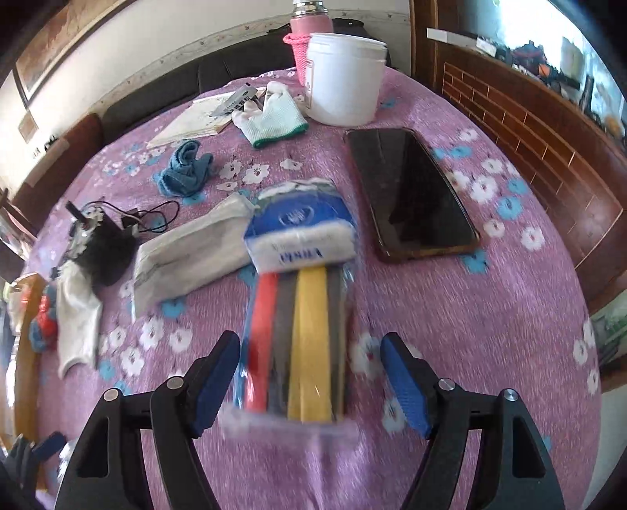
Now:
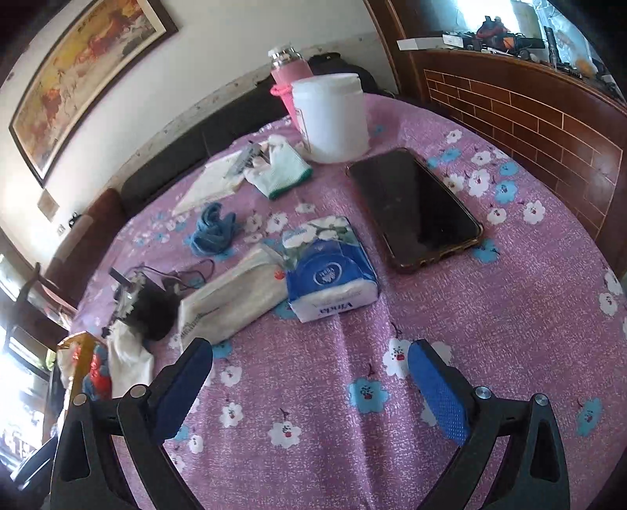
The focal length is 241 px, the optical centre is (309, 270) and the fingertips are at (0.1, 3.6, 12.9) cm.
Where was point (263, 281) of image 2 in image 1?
[233, 237]
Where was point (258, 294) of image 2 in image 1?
[224, 250]
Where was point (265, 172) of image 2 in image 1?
[255, 118]
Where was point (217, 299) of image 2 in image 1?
[178, 249]
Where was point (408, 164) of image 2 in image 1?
[412, 147]
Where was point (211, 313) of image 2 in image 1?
[170, 264]
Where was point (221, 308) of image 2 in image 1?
[181, 261]
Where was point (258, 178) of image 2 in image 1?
[246, 122]
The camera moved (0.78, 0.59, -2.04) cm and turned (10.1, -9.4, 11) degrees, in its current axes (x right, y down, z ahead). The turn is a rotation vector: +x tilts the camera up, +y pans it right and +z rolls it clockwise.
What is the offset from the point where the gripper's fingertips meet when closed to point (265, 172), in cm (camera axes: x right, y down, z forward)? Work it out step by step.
Match in image 1: (255, 118)
Lens distortion: too large to triangulate
Depth by eye ≈ 29.3 cm
Right of the camera ≈ -5.8 cm
Down from the camera ≈ -12.8 cm
From the fingertips = (right, down, depth) - fingertips = (-5.8, -12.8, 29.3) - (0.1, 3.6, 12.9) = (-5.9, -16.4, 16.4) cm
Between the fingers? no
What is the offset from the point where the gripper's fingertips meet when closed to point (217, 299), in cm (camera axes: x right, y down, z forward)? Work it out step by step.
Match in image 1: (178, 249)
Lens distortion: too large to triangulate
Depth by eye ≈ 17.0 cm
Right of the camera ≈ -6.9 cm
Down from the camera ≈ 2.1 cm
From the fingertips = (right, down, depth) - fingertips = (-6.9, 2.1, 17.0) - (0.1, 3.6, 12.9) = (-7.0, -1.5, 4.1) cm
Between the fingers? no
